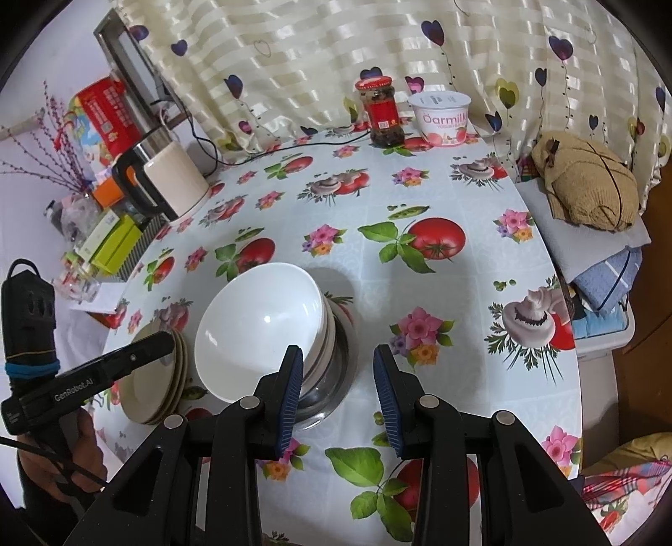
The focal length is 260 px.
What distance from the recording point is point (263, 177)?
51.8 cm

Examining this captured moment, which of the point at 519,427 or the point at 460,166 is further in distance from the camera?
the point at 460,166

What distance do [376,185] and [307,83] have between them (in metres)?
0.335

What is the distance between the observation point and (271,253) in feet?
1.151

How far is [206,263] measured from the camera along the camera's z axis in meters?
0.395

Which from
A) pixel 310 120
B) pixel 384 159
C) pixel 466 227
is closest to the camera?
pixel 466 227

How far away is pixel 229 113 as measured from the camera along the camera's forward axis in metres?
0.529

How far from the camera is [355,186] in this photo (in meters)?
0.384

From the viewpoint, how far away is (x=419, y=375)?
20.2cm

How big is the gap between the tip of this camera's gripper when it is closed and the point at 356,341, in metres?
0.111

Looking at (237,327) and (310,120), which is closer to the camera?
(237,327)

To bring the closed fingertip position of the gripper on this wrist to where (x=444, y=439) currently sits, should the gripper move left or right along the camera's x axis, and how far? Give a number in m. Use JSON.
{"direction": "right", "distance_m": 0.030}

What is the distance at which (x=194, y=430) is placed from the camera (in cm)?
6.5

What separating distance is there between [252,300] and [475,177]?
345mm

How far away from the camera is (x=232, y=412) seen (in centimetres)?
7.1

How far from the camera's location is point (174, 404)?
24.1cm

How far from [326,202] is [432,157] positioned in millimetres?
199

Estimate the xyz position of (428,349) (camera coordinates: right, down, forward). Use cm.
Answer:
(8.2, 5.6, 21.3)

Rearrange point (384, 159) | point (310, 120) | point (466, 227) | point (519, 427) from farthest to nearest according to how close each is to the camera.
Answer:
point (310, 120) > point (384, 159) > point (466, 227) > point (519, 427)

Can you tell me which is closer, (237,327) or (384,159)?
(237,327)

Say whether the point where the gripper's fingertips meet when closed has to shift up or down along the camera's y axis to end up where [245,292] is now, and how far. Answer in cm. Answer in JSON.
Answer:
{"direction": "up", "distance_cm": 3.1}

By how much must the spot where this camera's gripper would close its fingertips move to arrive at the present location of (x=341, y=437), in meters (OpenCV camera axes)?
(0.004, 0.092, 0.063)

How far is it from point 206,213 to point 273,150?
247mm

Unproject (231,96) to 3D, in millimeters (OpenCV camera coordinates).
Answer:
(-261, -477, 482)

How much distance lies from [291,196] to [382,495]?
433mm

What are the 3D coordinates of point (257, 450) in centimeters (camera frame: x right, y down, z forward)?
(-2.3, 4.9, 6.4)

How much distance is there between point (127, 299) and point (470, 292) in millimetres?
641
